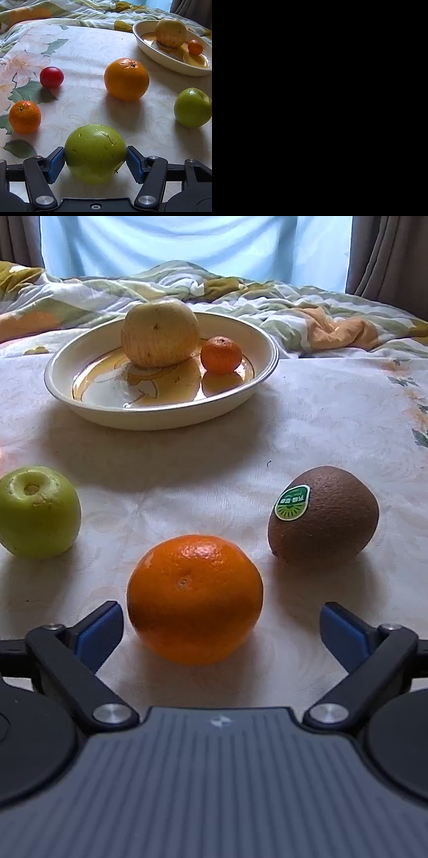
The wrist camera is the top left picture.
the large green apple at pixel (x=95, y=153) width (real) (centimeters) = 4.5
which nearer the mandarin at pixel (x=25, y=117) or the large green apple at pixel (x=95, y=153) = large green apple
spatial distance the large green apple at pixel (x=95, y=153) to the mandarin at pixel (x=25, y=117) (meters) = 0.086
